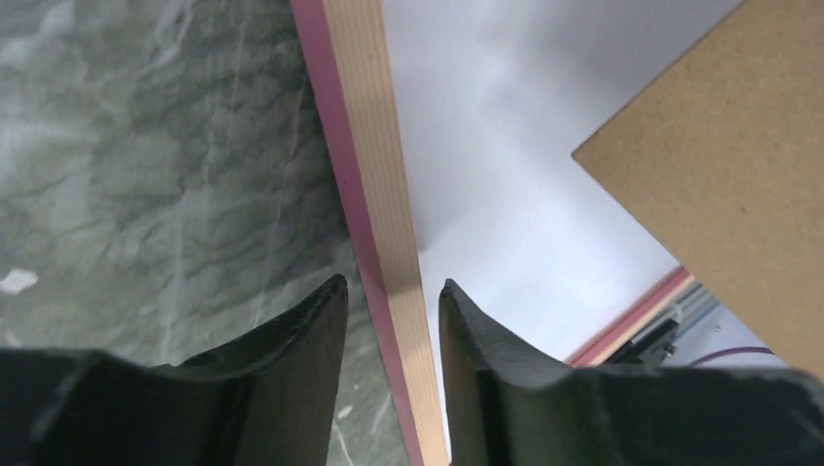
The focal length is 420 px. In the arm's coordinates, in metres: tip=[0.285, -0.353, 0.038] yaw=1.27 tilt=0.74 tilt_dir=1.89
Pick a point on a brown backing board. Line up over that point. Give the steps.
Brown backing board: pixel (704, 155)
Spot straight below the gripper: (393, 284)
Offset right in the picture ≈ 0.051 m
Offset up in the picture ≈ 0.056 m
Picture right, in the arm's axes = (cos(yaw), sin(yaw)) = (cos(1.27), sin(1.27)) = (0.296, 0.955)
Picture up, in the arm's axes = (-sin(yaw), cos(yaw)) = (-0.955, 0.296)
Move = offset right * picture right + offset up * picture up = 0.051 * (0.296, 0.955) + 0.056 * (-0.955, 0.296) = (-0.038, 0.065) m
Goal = tip + move = (0.285, -0.353) + (-0.038, 0.065) = (0.247, -0.288) m
Distance to move = sqrt((-0.038)^2 + 0.065^2) = 0.075 m
Lined up already (within 0.02 m)? 0.075 >= 0.02, so no
